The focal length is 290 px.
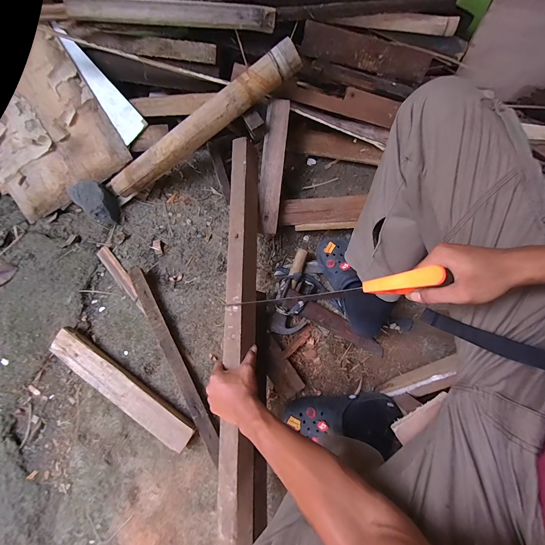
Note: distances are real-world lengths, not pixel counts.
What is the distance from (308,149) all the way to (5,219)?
2.766 feet

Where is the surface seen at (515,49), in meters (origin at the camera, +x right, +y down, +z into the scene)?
(0.611, -0.561, 0.710)

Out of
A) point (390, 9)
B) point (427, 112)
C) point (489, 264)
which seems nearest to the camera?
point (489, 264)

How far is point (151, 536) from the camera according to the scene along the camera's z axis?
25.54 inches

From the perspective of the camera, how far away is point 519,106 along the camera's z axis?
771 millimetres

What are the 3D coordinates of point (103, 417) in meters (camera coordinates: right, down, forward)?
(-0.394, 0.338, 0.691)

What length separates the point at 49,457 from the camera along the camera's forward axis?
2.303ft

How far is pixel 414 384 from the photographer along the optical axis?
2.073ft

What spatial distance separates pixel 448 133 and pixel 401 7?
49.1cm

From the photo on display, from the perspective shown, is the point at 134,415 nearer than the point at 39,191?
Yes

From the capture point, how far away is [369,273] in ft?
1.893

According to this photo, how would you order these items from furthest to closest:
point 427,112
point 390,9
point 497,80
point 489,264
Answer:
point 497,80 → point 390,9 → point 427,112 → point 489,264

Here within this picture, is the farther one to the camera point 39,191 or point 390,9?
point 39,191

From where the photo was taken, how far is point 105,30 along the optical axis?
674mm

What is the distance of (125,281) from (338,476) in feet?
2.113

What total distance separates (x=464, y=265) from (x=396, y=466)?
29.2 centimetres

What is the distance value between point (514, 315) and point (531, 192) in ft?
0.519

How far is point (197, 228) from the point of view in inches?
30.72

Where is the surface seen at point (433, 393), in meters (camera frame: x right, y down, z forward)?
(0.341, 0.255, 0.612)

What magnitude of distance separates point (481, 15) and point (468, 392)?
861 millimetres

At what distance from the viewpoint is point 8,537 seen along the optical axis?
0.653 m

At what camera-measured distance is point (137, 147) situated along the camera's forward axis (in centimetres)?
77.5

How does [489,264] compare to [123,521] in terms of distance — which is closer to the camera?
[489,264]
